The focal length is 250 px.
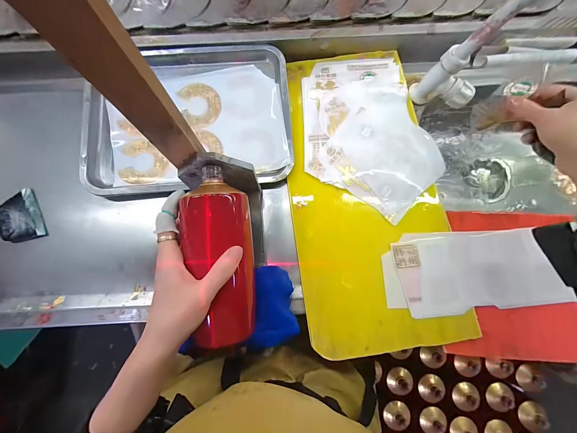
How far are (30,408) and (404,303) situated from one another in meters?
1.288

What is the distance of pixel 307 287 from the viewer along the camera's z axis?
0.370 metres

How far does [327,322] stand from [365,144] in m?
0.292

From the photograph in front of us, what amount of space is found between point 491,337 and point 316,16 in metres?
0.603

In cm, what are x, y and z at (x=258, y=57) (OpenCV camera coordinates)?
(-5.5, -29.1, 44.9)

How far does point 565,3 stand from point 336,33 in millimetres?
452

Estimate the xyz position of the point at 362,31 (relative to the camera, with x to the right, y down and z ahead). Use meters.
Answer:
(0.130, -0.324, 0.430)

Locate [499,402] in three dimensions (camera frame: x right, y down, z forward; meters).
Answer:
(0.600, 0.529, 0.698)

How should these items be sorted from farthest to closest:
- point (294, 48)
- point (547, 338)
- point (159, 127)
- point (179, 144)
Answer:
1. point (294, 48)
2. point (547, 338)
3. point (179, 144)
4. point (159, 127)

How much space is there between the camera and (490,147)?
49.6 cm

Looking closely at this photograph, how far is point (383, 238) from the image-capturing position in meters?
0.381

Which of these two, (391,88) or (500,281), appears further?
(391,88)

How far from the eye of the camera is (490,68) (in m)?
0.461

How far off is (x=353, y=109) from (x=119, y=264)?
46.5cm

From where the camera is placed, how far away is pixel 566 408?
2.121 feet

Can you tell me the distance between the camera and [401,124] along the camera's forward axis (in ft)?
1.401

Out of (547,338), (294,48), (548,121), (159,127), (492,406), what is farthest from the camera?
(492,406)

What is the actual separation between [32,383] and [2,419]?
0.098 metres

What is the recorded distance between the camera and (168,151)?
279 millimetres

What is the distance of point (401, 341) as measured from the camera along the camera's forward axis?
1.145ft

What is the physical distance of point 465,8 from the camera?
466 mm

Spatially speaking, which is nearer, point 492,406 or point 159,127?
point 159,127
